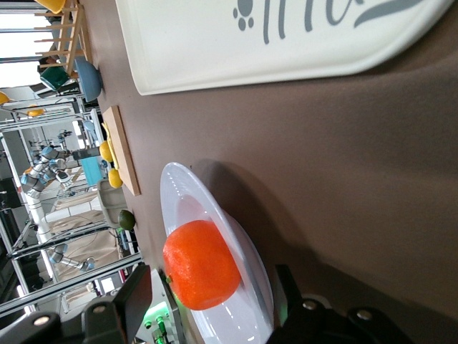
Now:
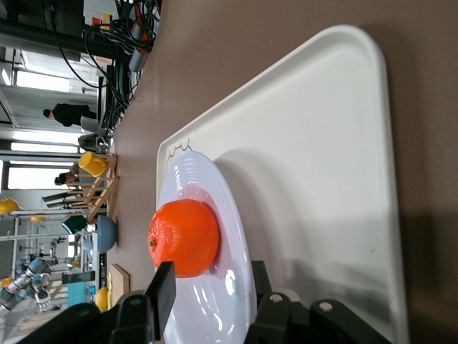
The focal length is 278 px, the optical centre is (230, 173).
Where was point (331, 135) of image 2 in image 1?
out of view
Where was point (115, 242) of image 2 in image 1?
[101, 89]
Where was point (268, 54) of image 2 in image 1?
out of view
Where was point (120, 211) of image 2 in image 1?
[95, 46]
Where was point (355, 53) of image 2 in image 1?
out of view
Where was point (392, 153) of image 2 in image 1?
out of view
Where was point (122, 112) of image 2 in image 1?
out of view
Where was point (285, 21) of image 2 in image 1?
out of view
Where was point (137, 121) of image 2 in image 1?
out of view
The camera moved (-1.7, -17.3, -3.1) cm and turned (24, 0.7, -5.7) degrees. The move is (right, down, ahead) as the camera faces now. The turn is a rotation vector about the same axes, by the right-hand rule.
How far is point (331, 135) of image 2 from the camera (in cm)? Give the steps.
In image 1: out of view, so can't triangulate
Depth ≈ 15.7 cm
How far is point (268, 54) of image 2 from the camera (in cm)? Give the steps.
In image 1: out of view, so can't triangulate
Depth ≈ 22.0 cm
